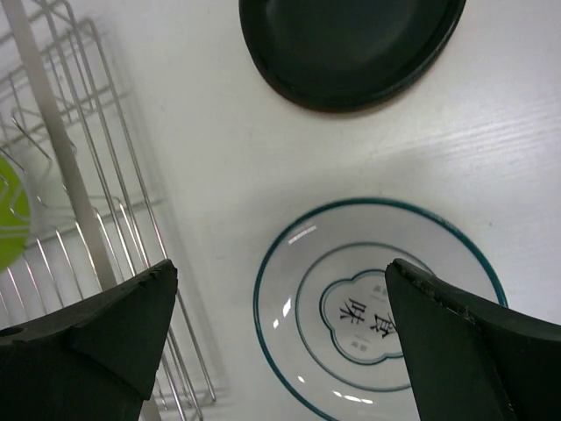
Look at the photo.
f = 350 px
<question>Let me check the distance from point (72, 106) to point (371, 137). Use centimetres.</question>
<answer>28.9</answer>
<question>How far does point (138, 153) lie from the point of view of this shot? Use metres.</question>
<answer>0.320</answer>
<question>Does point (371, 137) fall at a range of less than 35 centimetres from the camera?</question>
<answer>yes</answer>
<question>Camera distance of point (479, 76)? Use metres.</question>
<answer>0.223</answer>
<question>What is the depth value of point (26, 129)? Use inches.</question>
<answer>14.1</answer>
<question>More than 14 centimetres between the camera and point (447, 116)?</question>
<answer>yes</answer>
